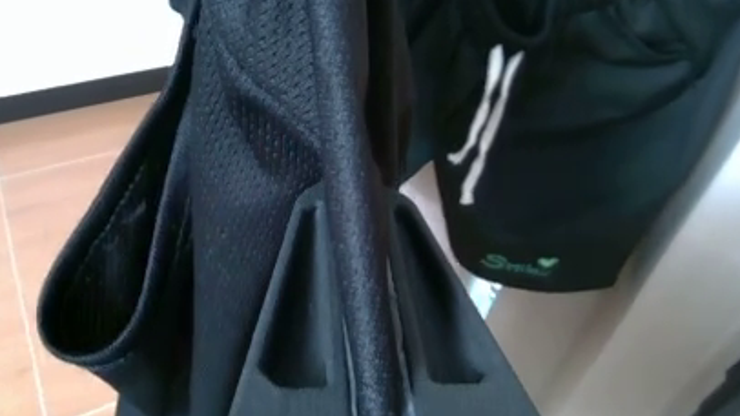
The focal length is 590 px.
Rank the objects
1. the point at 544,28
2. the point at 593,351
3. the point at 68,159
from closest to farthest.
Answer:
1. the point at 544,28
2. the point at 593,351
3. the point at 68,159

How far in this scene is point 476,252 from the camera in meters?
0.733

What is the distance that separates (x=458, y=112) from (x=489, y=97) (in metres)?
0.037

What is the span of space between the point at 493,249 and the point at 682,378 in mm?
313

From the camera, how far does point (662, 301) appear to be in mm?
735

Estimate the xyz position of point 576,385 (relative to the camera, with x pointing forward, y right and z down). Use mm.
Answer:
(921, 315, 273)

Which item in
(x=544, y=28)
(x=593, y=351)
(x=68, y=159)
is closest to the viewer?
(x=544, y=28)

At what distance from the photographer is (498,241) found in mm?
708

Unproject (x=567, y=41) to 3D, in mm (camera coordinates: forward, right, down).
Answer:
(579, 185, -157)

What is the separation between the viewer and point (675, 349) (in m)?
0.763

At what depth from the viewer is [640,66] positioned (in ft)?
1.939

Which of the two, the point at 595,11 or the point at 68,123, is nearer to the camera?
the point at 595,11

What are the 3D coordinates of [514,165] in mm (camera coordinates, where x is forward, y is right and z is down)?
(657, 156, -46)

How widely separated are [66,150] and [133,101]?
285 mm

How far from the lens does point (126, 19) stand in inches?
63.62

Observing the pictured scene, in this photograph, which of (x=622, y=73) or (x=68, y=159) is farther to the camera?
(x=68, y=159)

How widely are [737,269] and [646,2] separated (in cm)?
30.6

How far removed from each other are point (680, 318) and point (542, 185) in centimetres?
25.1

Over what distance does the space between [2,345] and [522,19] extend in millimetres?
1112

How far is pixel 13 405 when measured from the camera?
1.010 m

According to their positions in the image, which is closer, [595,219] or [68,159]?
[595,219]

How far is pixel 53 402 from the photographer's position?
40.55 inches

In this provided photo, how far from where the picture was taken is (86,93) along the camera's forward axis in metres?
1.662
